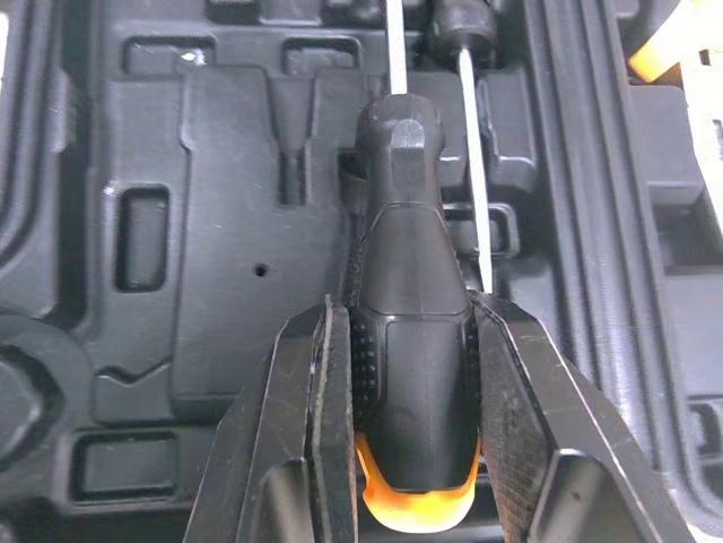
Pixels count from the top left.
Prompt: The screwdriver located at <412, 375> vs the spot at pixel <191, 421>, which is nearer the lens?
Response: screwdriver located at <412, 375>

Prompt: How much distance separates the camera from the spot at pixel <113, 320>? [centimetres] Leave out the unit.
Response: 11.2

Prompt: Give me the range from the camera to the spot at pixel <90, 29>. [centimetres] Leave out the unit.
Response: 12.7

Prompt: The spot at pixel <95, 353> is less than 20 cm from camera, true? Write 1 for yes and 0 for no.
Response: 1

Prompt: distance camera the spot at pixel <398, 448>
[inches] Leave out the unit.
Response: 3.1

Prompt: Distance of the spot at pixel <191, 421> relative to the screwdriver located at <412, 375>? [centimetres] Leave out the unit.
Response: 6.1

